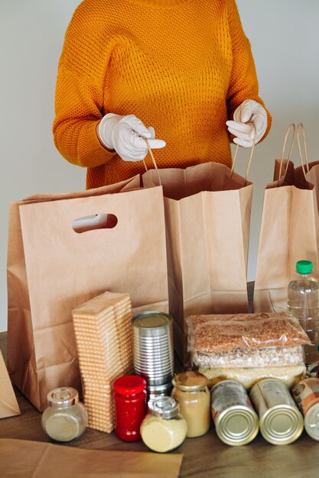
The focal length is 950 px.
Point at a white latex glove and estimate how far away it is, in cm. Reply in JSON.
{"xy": [127, 136], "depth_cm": 182.9}
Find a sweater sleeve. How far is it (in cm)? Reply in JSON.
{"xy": [80, 94], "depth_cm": 202.2}
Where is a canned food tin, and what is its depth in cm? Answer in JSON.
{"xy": [153, 347], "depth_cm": 153.4}
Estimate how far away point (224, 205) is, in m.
1.717
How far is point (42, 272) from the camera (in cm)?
158.1
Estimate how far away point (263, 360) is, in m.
1.553
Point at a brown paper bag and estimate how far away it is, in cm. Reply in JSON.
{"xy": [76, 275], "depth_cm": 161.0}
